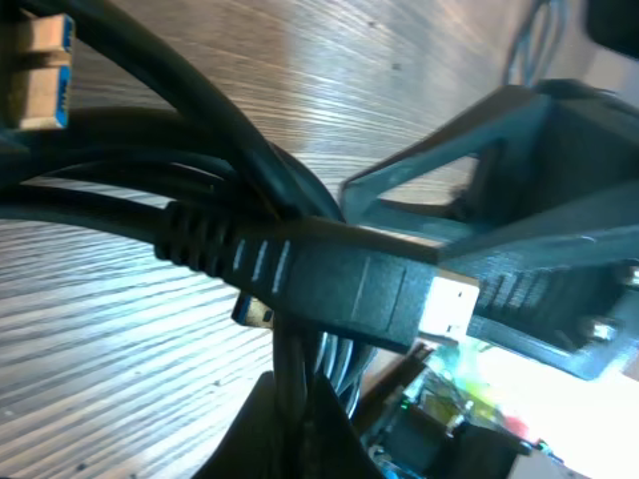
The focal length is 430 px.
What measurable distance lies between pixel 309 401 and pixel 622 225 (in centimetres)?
8.8

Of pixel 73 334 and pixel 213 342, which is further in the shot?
pixel 213 342

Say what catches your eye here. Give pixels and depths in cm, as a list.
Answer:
- black USB plug (362, 285): 8.5 cm
- blue-tongued plug (36, 72): 6.1 cm

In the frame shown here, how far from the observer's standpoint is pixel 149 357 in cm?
16.9

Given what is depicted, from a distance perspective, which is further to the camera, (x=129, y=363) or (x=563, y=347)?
(x=129, y=363)

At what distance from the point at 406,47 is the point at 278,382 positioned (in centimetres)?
20.6

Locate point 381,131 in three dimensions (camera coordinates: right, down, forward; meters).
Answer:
(0.035, -0.062, 0.250)

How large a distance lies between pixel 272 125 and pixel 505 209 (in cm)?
9.7

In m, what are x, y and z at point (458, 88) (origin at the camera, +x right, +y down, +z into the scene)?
(0.100, -0.110, 0.318)

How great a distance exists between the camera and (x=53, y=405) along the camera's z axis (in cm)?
14.0

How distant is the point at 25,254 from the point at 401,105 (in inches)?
8.27

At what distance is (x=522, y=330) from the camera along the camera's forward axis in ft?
0.435

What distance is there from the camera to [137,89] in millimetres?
120

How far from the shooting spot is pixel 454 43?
0.921 feet

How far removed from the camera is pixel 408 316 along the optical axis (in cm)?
8.7

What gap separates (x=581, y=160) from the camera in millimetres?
143

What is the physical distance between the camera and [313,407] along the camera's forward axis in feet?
0.246

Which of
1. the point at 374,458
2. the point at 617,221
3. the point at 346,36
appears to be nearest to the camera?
the point at 617,221
